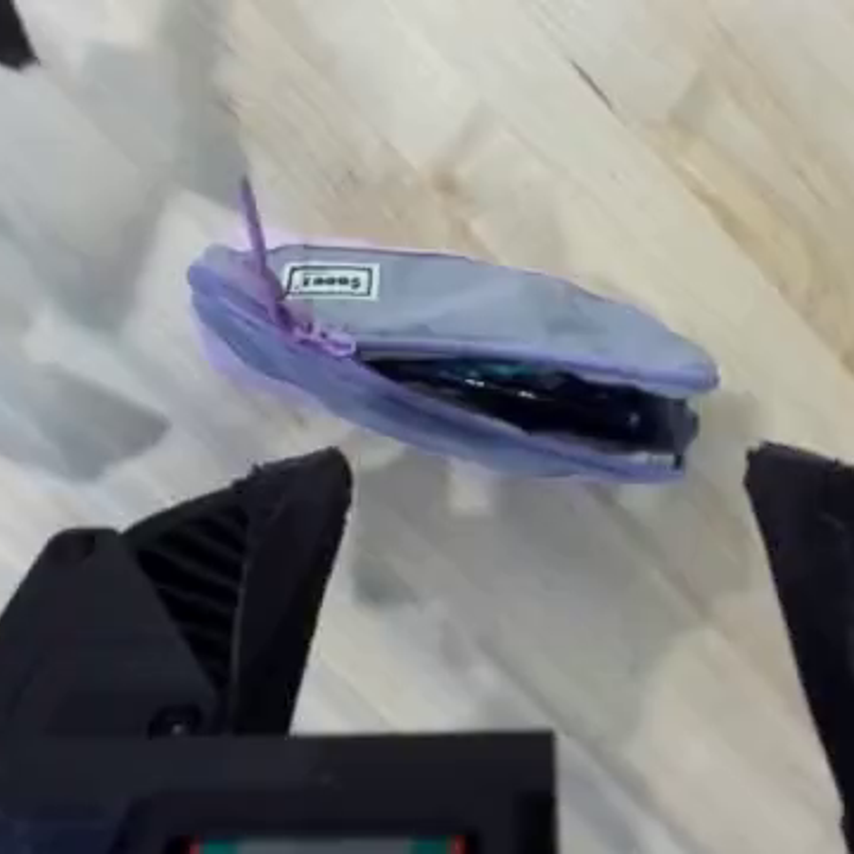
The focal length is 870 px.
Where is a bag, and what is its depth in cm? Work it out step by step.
Pixel: (501, 368)
Opposite edges: (188, 274), (695, 424)
Size in pixels = √((695 − 188)² + (424 − 274)²) = 529 px
Real size ≈ 21.9 cm
Distance from the camera = focal length × real size / size in pixels = 870 × 21.9 / 529 = 36.0 cm
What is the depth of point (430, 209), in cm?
41.0
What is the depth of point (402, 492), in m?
0.415
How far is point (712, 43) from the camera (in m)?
0.421
